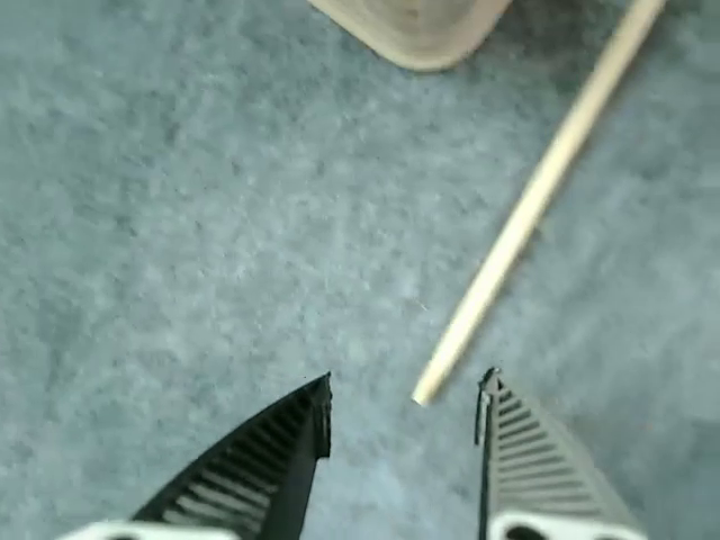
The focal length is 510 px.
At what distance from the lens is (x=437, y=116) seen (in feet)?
0.377

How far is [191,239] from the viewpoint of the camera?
0.126 meters

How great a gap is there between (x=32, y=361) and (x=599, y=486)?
0.141 m

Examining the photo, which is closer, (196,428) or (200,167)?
(200,167)

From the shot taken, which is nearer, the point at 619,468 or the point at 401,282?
the point at 401,282

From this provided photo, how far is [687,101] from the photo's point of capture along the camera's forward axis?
113mm

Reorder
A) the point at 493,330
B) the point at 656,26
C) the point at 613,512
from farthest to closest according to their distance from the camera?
the point at 493,330 > the point at 656,26 > the point at 613,512

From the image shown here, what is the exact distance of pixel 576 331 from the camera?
0.134m

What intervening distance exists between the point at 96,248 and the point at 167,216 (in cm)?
2.0

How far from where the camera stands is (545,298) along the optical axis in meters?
0.131

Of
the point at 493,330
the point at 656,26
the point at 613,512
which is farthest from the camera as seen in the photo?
the point at 493,330

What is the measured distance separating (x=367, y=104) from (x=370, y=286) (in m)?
0.044

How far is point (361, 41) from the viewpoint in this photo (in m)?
0.109

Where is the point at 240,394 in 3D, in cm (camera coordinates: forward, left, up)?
(14.3, 3.3, -3.5)

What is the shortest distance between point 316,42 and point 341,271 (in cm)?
5.3

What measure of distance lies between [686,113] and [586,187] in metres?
0.026

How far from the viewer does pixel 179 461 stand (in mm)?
154

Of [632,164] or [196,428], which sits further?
[196,428]

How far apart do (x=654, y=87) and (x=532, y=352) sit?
0.069m

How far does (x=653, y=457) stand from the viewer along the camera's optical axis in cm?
14.9

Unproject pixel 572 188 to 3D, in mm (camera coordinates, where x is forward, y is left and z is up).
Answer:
(121, -50, 19)

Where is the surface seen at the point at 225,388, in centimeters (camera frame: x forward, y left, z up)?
(14.3, 3.7, -3.3)

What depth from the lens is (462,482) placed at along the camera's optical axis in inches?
6.04
